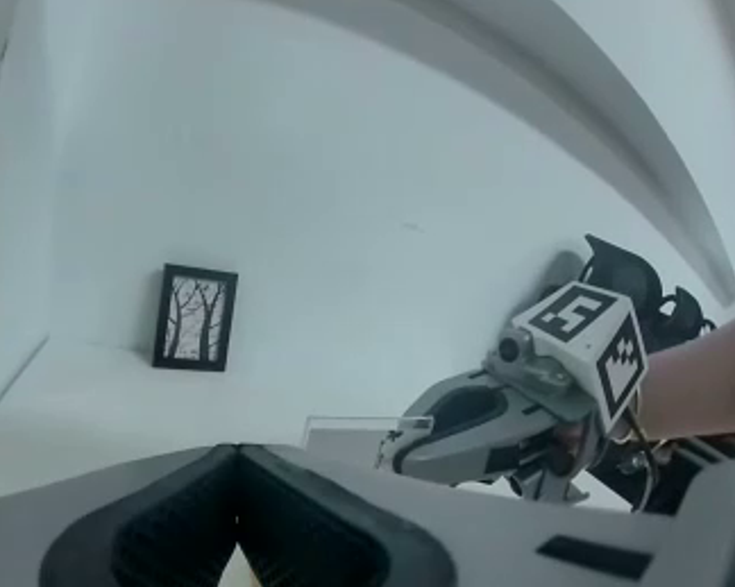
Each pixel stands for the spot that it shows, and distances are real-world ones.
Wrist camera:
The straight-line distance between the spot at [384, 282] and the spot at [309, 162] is 0.243 m.
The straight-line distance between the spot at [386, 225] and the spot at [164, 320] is 0.389 m.
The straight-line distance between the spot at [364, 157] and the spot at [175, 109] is 0.297 m.
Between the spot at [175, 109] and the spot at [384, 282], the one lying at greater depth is the spot at [384, 282].
